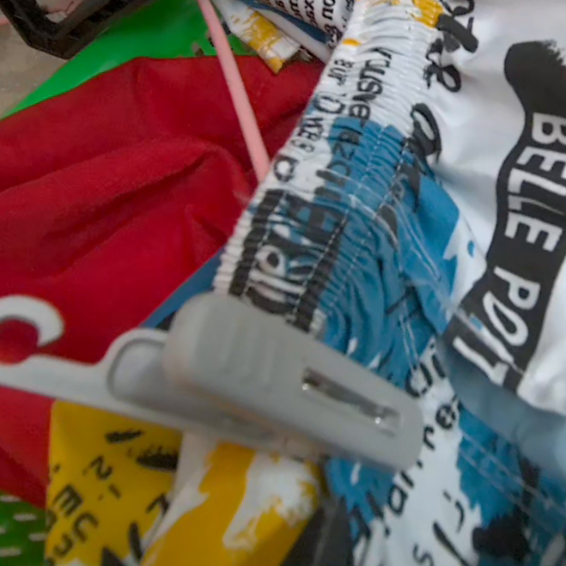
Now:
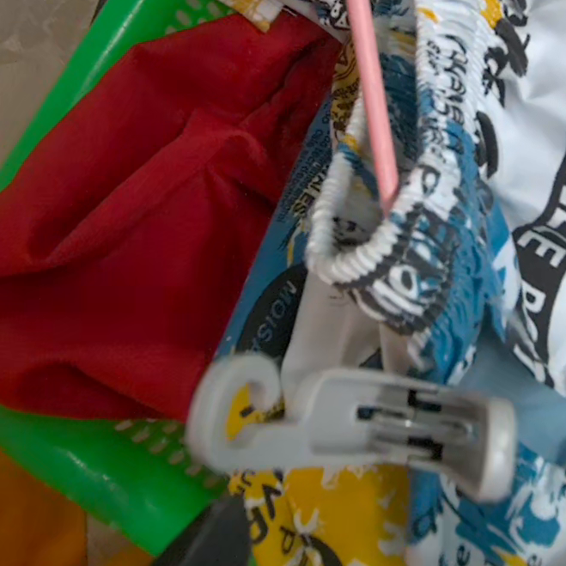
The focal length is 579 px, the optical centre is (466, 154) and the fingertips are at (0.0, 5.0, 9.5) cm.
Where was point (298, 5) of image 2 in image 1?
[314, 46]
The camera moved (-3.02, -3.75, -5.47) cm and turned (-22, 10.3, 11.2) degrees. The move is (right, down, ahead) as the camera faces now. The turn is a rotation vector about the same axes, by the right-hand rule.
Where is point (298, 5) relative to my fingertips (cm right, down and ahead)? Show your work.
In image 1: (314, 46)
Lens distortion: small
Corrected for the turn = (314, 46) rotated by (22, -10.3, -11.2) degrees = (111, -180)
Shift in x = 111 - 298 = -187 px
Pixels from centre = 111 - 466 = -355 px
Depth = (focal length * move right - pixels from centre * move ahead) / shift = (579 * (-3.02) - (-355) * (-5.47)) / (-187) = (-1748.58 - 1941.85) / (-187) = -3690.43 / (-187) = 19.7 cm
Right of the camera: about -5.7 cm
Down from the camera: about -4.8 cm
From the fingertips = (right, down, depth) - fingertips = (-5.7, -4.8, 19.7) - (0.0, 5.0, 9.5) = (-5.7, -9.8, 10.2) cm
Is that point where the fingertips would close? no
